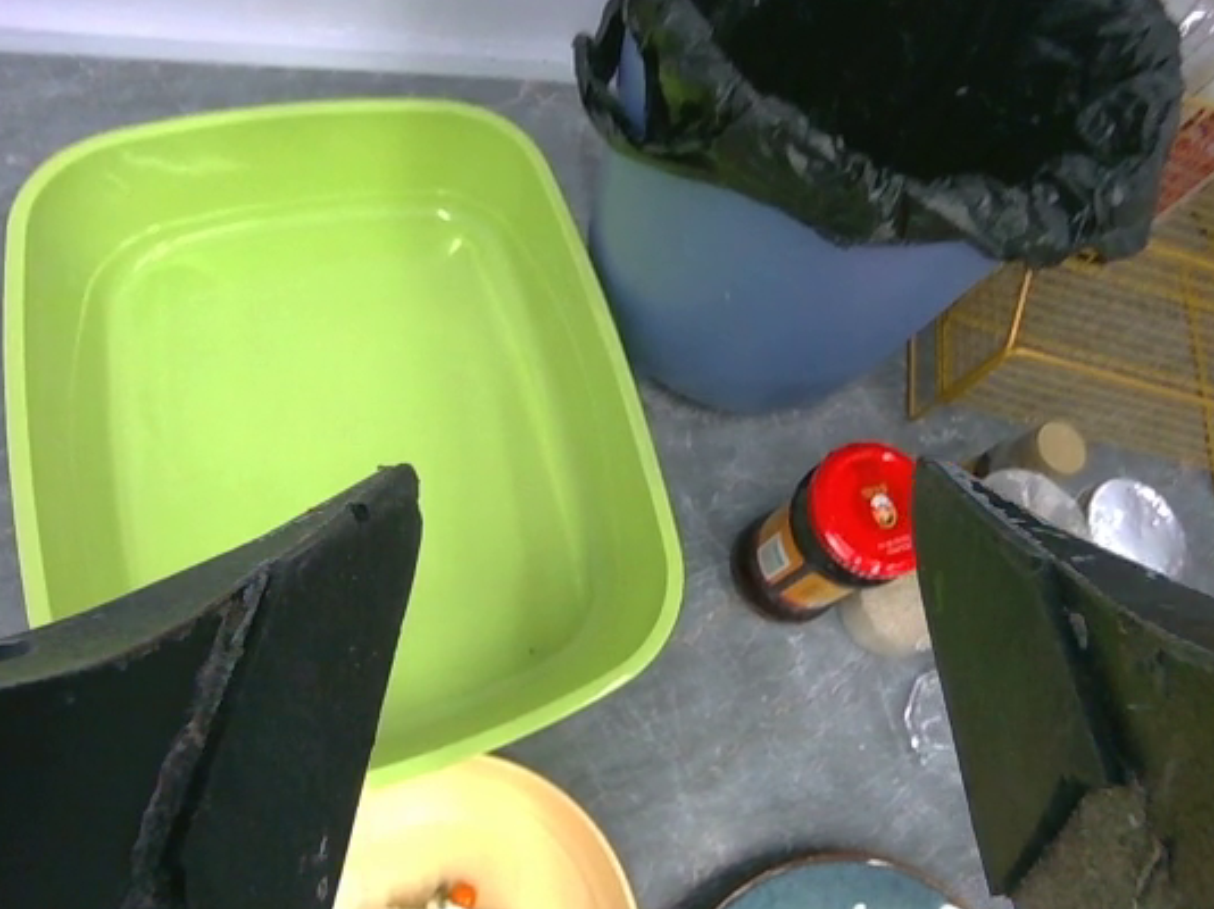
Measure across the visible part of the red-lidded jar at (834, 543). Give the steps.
Actual size ≈ 5.8 cm
Edge pixels: (803, 478), (857, 589)
Apparent size = √((857 − 803)² + (589 − 478)²) = 123 px
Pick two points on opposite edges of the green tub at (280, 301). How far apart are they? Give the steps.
Actual size ≈ 28.3 cm
Edge pixels: (12, 483), (637, 405)
Apparent size = √((637 − 12)² + (483 − 405)²) = 630 px
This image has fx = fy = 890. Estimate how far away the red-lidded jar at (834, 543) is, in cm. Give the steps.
Distance = focal length × actual size ÷ apparent size = 890 × 5.8 ÷ 123 = 42.0 cm
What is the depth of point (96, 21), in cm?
58.3
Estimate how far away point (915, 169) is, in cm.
54.4
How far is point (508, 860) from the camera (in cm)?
42.8
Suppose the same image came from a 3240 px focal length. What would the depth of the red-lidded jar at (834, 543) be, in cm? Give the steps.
Distance = focal length × actual size ÷ apparent size = 3240 × 5.8 ÷ 123 = 152.8 cm
